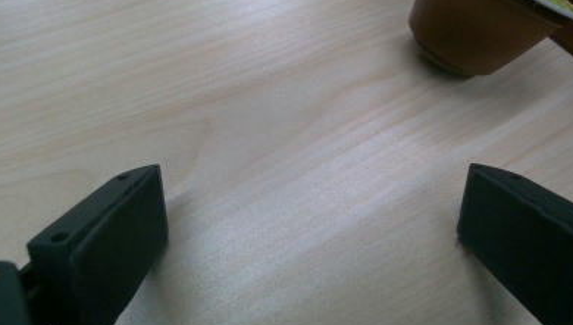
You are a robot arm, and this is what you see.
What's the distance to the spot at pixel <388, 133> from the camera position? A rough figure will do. It's roughly 5 inches from the lens.
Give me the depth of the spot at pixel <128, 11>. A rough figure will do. Close to 6 inches.
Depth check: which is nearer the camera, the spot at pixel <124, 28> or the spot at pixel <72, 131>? The spot at pixel <72, 131> is closer to the camera.
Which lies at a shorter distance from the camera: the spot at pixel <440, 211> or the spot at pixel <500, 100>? Pretty sure it's the spot at pixel <440, 211>.
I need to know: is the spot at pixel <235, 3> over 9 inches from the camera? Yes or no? no
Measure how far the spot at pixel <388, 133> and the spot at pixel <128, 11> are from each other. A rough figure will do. I get 5 inches.
